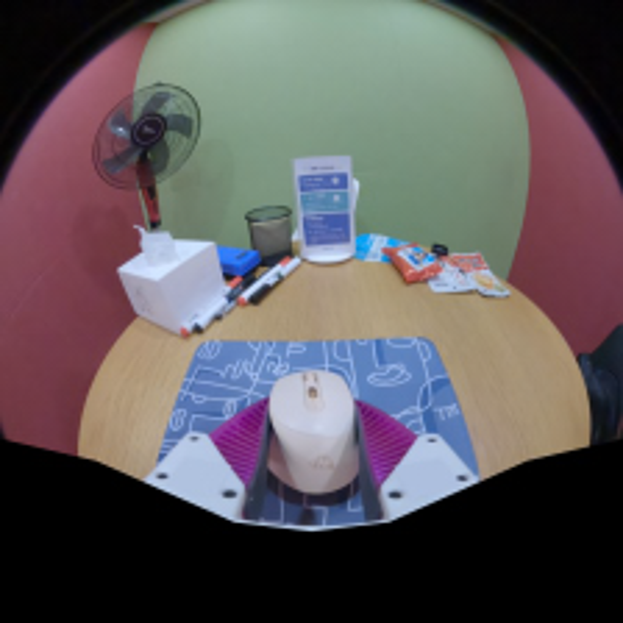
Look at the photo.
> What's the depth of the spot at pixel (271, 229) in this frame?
Roughly 0.427 meters.
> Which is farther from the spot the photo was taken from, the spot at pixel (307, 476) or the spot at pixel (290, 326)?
The spot at pixel (290, 326).
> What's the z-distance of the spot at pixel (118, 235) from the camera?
Roughly 0.950 meters.
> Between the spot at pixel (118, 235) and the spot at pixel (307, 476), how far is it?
Roughly 1.434 meters.
